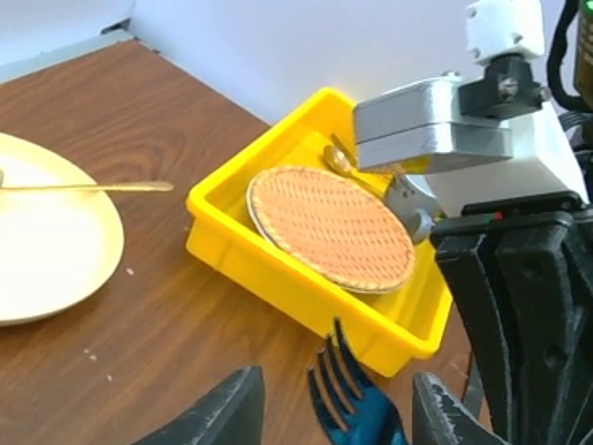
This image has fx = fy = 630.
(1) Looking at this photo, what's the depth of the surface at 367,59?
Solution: Roughly 81.6cm.
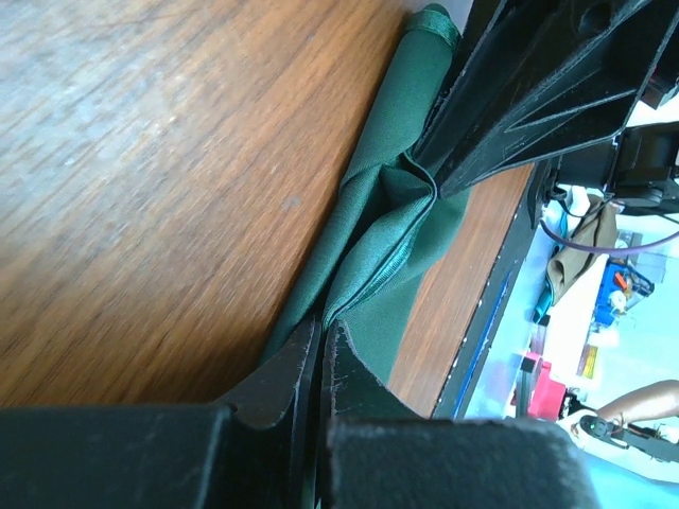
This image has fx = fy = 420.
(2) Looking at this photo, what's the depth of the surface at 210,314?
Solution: Roughly 11.3cm.
